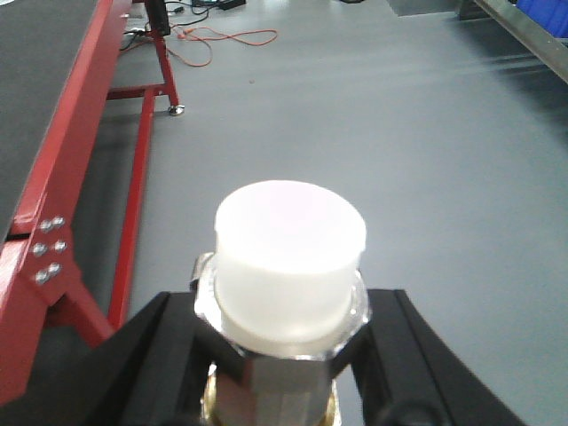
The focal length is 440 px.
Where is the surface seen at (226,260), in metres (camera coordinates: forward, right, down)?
(0.099, -0.011, 0.015)

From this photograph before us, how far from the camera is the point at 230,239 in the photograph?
0.326ft

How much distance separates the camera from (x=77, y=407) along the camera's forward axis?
7.8 centimetres

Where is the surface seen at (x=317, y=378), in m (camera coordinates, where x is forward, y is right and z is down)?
(0.099, 0.010, 0.042)

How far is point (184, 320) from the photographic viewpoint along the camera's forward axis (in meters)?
0.111

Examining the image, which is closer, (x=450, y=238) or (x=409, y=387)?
(x=409, y=387)

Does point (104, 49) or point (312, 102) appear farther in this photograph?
point (312, 102)

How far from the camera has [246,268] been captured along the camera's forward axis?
0.096 metres

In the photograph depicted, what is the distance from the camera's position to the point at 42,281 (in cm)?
58.7

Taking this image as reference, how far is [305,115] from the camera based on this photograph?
1981 mm

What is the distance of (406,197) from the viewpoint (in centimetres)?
161.3

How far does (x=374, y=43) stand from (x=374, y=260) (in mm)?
1459

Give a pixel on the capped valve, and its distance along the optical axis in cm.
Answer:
[287, 252], 9.8 cm

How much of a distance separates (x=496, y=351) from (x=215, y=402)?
1.312m

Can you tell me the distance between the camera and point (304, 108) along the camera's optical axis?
6.626 ft

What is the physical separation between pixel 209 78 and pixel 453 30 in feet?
4.599

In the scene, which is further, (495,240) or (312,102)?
(312,102)

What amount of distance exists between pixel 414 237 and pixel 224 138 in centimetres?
88.4
